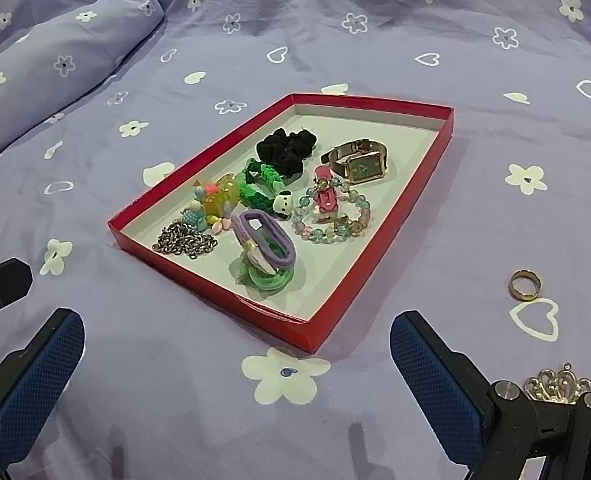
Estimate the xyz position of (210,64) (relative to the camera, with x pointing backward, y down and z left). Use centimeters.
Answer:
(-56.9, -30.1, 13.9)

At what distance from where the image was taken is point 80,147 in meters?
0.452

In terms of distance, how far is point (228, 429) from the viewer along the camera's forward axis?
15.6cm

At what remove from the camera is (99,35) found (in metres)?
0.585

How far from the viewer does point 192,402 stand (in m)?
0.168

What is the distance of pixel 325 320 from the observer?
195mm

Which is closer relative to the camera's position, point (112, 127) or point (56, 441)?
point (56, 441)

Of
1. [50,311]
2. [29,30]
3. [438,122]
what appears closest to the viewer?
[50,311]

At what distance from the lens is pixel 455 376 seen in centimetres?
8.0

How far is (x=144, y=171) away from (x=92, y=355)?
9.71 inches

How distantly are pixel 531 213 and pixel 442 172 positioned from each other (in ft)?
0.299

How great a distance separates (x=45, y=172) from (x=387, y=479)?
0.514m

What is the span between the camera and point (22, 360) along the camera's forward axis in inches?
2.84

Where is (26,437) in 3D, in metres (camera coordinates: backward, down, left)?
(-0.062, 0.051, 0.062)

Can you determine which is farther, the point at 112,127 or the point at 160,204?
the point at 112,127

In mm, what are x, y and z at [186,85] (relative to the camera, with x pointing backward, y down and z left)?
(-538, -248, 172)

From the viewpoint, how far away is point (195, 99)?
49.7 centimetres

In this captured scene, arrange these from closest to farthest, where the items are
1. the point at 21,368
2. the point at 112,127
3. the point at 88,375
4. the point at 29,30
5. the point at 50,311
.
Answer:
the point at 21,368 < the point at 88,375 < the point at 50,311 < the point at 112,127 < the point at 29,30

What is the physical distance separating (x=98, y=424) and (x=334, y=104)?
39.8 cm

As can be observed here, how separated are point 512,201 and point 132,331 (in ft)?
0.986

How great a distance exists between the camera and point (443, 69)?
1.395 ft

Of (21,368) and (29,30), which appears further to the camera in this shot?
(29,30)

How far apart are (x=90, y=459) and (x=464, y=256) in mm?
258
